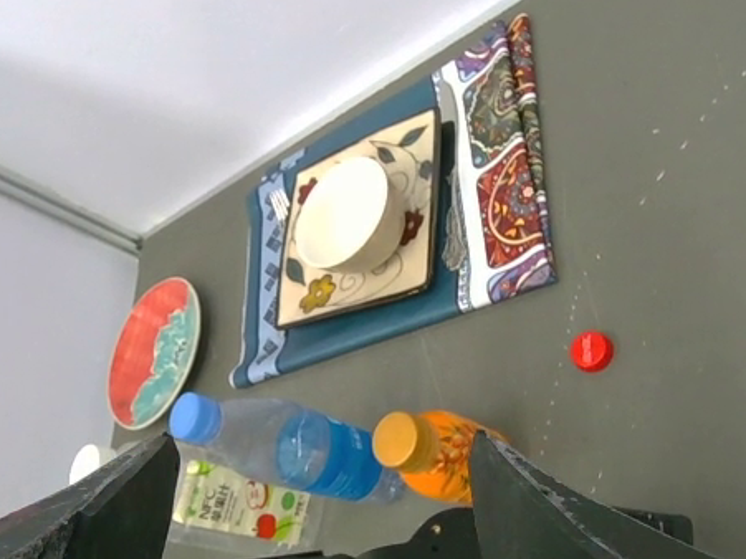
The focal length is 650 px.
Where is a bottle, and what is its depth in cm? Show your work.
Location: (278, 442)
Opposite edges: (279, 484), (299, 406)
Size in the image = sqrt((299 - 279)^2 + (484 - 406)^2) = 81 px
Actual size: about 6.0 cm
Distance from the camera = focal length * actual size / size in the image = 650 * 6.0 / 81 = 48.1 cm
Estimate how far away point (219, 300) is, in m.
0.87
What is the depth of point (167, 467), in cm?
13.8
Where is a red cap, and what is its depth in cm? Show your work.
Location: (591, 351)
Opposite edges: (569, 351), (612, 351)
Size in the image = 612 - 569 = 43 px
Actual size: about 3.0 cm
Distance from the camera = focal length * actual size / size in the image = 650 * 3.0 / 43 = 45.3 cm
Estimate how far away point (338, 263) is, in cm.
60.0
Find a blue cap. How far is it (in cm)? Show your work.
Location: (194, 414)
Opposite edges: (170, 412), (220, 425)
Size in the image = sqrt((220 - 170)^2 + (425 - 412)^2) = 52 px
Actual size: about 3.6 cm
Distance from the camera = focal length * actual size / size in the image = 650 * 3.6 / 52 = 45.0 cm
